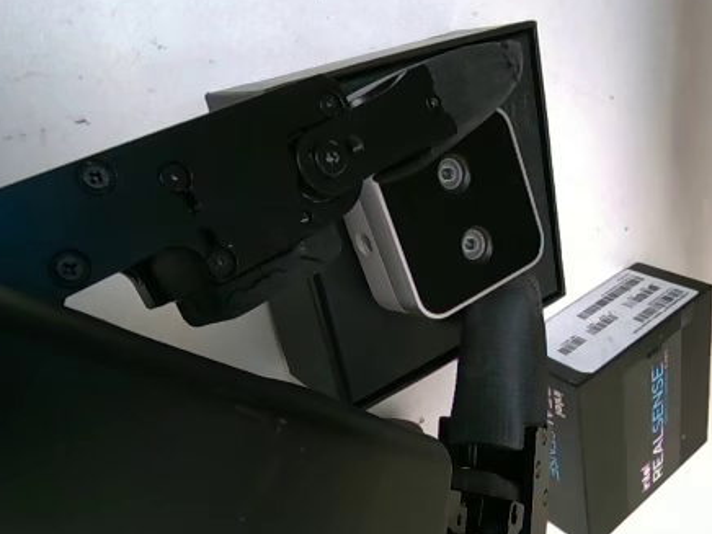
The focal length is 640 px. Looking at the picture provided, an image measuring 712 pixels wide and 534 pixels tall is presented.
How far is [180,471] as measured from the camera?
62 mm

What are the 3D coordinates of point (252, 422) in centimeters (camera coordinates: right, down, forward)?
(-1.1, 1.6, 6.7)

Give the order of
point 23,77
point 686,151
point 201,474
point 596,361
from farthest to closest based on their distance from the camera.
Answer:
point 686,151 → point 596,361 → point 23,77 → point 201,474

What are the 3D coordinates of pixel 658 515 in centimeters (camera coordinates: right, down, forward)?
(15.9, 13.1, 32.3)

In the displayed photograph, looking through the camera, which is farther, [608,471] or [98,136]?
[608,471]

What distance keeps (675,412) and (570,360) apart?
57mm

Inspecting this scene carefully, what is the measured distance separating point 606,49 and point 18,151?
0.19 metres

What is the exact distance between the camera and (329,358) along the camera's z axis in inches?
6.02

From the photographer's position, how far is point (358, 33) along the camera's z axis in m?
0.18

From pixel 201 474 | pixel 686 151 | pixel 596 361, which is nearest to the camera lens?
pixel 201 474

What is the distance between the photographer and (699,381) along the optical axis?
0.24m

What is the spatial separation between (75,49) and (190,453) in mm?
118

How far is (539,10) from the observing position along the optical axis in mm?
211

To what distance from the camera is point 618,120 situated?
243 mm

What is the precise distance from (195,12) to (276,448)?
125 millimetres

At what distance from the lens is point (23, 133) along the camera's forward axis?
0.15m

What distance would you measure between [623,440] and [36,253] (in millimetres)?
215

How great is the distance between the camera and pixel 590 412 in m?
0.21

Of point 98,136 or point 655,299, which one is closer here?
point 98,136

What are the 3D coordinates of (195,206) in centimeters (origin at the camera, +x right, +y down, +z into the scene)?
(-1.9, -0.7, 7.9)

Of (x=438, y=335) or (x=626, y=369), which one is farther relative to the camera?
(x=626, y=369)

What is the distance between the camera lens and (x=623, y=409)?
0.22 meters

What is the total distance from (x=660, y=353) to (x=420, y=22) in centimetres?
14.5
